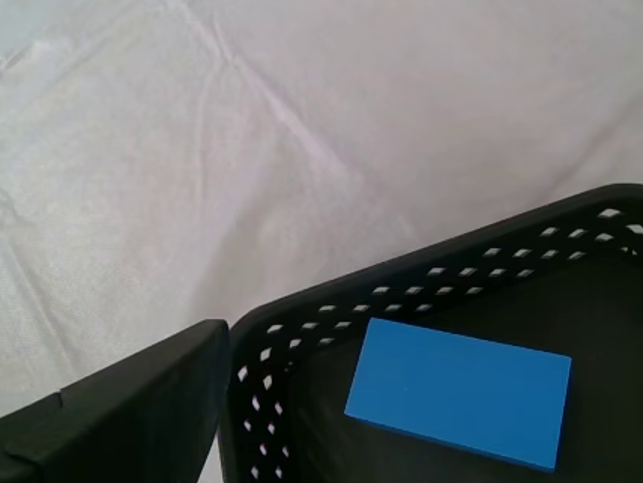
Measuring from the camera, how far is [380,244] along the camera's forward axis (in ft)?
0.943

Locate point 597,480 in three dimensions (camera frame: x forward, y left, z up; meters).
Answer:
(0.218, -0.109, -0.095)

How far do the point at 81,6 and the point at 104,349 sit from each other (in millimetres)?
262

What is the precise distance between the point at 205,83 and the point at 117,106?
0.060m

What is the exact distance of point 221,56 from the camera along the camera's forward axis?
0.373 meters

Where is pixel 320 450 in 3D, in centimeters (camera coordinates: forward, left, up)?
(25.8, 0.0, -9.2)

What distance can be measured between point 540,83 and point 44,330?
11.63 inches

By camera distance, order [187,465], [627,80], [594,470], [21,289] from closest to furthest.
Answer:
[187,465] → [594,470] → [627,80] → [21,289]

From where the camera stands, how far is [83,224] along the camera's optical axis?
352mm

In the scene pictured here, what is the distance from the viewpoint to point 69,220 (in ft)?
1.170

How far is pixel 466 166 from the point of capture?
288mm

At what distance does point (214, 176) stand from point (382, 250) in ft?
0.365

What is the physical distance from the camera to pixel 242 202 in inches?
12.75

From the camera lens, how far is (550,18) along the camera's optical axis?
0.306 metres

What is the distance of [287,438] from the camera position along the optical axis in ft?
0.851

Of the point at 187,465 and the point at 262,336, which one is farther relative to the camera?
the point at 262,336

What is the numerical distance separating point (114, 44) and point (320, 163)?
0.188 m

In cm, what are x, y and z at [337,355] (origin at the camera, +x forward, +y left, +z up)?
(26.9, -0.8, -5.3)

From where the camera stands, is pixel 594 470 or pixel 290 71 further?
pixel 290 71

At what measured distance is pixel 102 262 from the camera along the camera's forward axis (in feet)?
1.106

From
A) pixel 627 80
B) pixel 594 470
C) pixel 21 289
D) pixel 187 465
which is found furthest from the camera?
pixel 21 289

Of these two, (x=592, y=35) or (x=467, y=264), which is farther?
(x=592, y=35)

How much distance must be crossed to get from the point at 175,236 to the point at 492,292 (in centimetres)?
17.4
